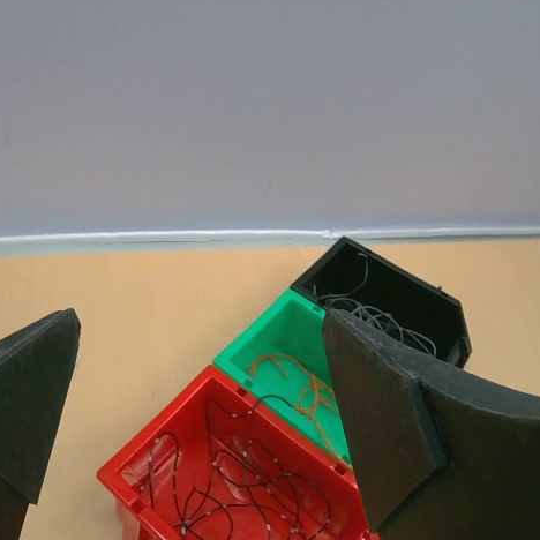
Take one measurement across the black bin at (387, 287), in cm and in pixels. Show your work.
Real size ≈ 17.9 cm
Opposite edges: (317, 262), (470, 346)
Size in the image = sqrt((470 - 317)^2 + (346 - 262)^2) = 175 px
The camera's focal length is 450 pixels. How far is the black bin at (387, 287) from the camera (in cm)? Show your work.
Depth = focal length * real size / size in the image = 450 * 17.9 / 175 = 46.0 cm
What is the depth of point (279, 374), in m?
0.448
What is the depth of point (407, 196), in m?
0.645
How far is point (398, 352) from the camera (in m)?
0.102
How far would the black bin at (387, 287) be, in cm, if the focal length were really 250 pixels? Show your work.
Depth = focal length * real size / size in the image = 250 * 17.9 / 175 = 25.6 cm
